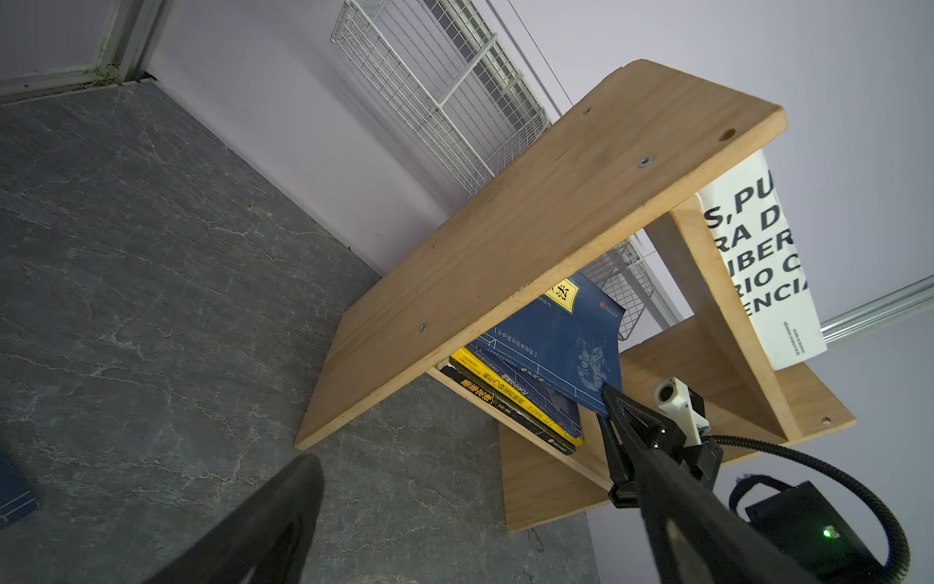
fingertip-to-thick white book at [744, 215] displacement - right 17.6 cm, up 3.2 cm, forward 14.3 cm
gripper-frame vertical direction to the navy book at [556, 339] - down
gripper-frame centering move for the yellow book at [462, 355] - left 0.6 cm, down 8.5 cm
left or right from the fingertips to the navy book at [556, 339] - right
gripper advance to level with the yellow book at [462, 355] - 16.3 cm
